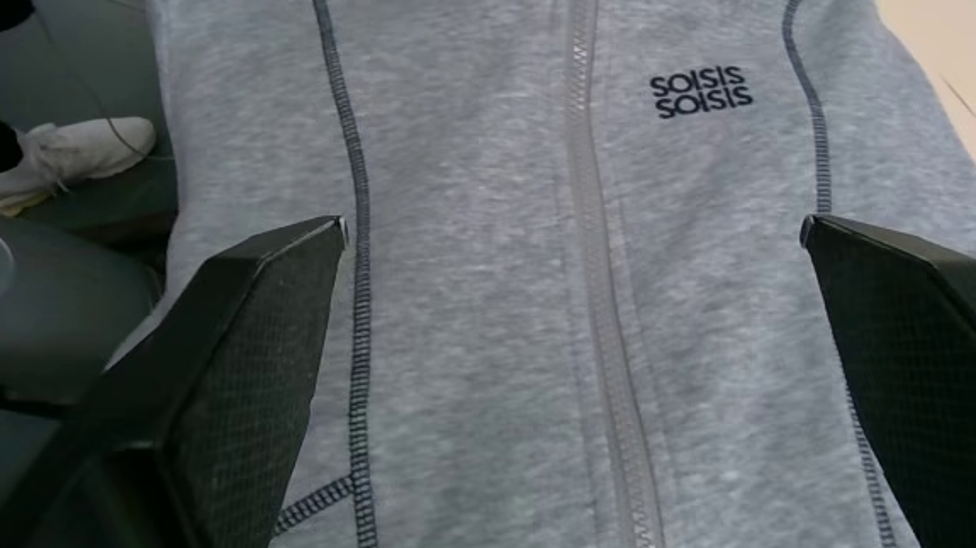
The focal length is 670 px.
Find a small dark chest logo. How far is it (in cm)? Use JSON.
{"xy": [712, 87], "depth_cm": 28.9}
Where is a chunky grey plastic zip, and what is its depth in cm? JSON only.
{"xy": [637, 494], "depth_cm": 19.7}
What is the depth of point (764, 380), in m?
0.222
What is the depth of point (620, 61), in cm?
29.2
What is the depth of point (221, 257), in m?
0.074
